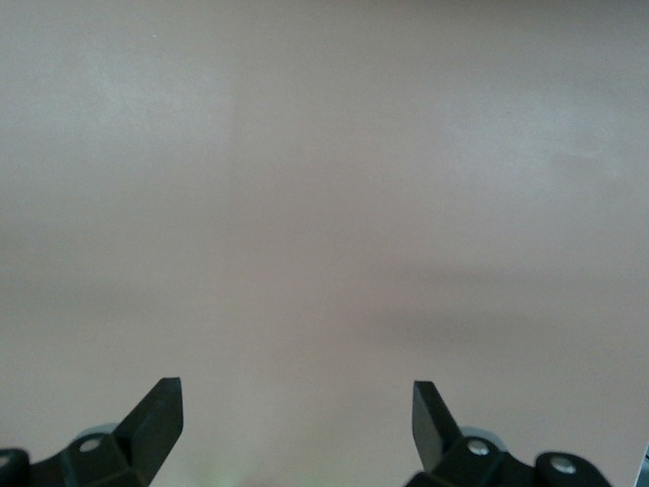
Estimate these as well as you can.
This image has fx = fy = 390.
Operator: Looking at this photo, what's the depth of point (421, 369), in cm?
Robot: 63
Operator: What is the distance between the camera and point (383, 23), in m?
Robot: 0.52
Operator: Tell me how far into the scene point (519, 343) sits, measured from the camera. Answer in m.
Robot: 0.63
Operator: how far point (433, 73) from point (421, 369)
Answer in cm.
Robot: 45
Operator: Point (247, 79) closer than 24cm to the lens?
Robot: no
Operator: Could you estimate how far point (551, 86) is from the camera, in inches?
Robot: 22
